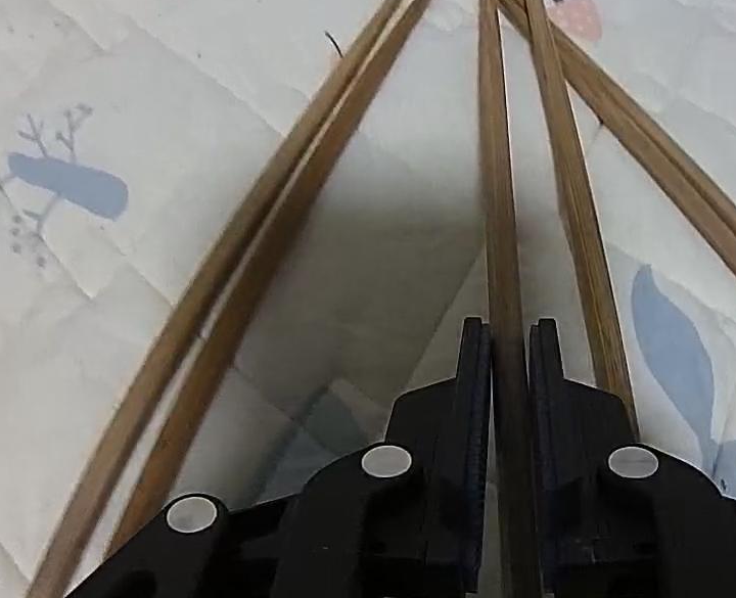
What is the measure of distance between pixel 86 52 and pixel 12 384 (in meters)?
0.119

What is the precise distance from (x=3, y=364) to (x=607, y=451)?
14.3cm

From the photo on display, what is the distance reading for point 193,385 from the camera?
0.476 feet

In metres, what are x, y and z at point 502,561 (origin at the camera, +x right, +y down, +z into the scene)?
(0.026, 0.057, 0.125)

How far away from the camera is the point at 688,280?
16.0 centimetres

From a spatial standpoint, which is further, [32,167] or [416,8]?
[416,8]

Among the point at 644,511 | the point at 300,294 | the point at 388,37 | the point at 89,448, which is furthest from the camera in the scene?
the point at 388,37

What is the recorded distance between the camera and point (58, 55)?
0.639ft

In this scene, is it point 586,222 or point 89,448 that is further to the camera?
point 586,222

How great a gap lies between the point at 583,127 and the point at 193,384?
5.45 inches

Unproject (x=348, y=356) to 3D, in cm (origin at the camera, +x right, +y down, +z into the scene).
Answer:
(-0.5, 1.4, 15.1)

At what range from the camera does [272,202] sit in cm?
16.8

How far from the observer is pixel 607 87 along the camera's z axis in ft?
0.619

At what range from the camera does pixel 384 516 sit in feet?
0.265

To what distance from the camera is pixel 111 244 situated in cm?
16.3

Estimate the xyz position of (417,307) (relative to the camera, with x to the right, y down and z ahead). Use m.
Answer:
(0.012, 0.002, 0.157)

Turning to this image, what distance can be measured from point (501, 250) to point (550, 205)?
0.030 m

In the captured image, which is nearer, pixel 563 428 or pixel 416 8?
pixel 563 428

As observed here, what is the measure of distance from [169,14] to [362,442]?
0.539ft

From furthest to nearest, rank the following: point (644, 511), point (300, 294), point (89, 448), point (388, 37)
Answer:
1. point (388, 37)
2. point (300, 294)
3. point (89, 448)
4. point (644, 511)

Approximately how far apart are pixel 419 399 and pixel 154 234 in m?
0.095

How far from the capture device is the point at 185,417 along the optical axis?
0.464 ft

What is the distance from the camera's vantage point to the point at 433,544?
75mm
